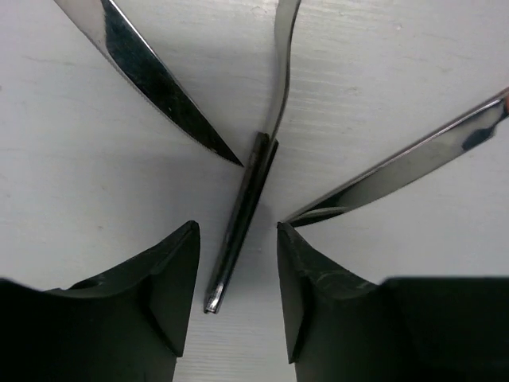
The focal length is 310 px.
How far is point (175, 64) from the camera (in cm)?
13.0
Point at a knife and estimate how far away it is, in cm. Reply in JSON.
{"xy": [99, 19], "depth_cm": 12.1}
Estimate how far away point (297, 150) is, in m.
0.150
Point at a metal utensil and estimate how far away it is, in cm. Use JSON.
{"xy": [266, 142], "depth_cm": 14.4}
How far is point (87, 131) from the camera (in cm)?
14.2
